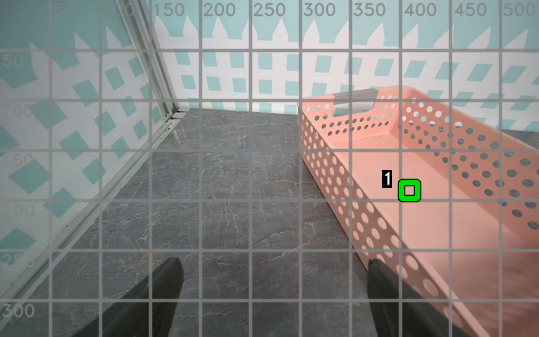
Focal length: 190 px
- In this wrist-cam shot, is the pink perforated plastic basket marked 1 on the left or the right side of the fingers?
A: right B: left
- A
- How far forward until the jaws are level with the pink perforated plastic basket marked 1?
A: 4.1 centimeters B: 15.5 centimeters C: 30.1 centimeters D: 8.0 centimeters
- B
